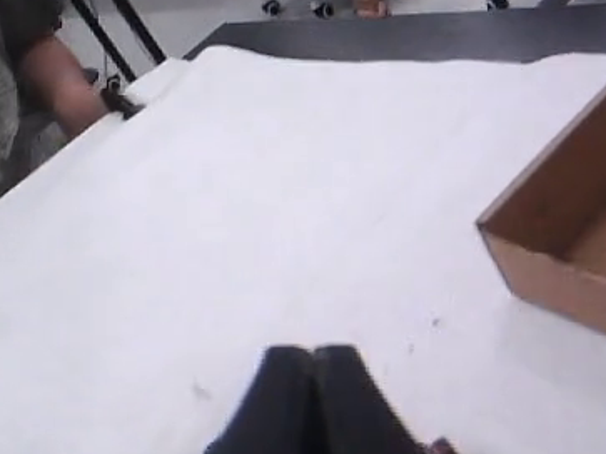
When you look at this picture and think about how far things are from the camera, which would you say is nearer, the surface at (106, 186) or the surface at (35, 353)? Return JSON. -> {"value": "surface at (35, 353)"}
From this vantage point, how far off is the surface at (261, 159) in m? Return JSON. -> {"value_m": 0.540}
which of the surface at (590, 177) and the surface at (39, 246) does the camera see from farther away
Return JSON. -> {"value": "surface at (39, 246)"}
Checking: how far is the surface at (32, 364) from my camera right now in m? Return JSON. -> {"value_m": 0.473}
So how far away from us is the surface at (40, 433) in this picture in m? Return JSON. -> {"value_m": 0.418}
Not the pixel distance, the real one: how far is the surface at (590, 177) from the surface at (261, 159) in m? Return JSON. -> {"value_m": 0.248}
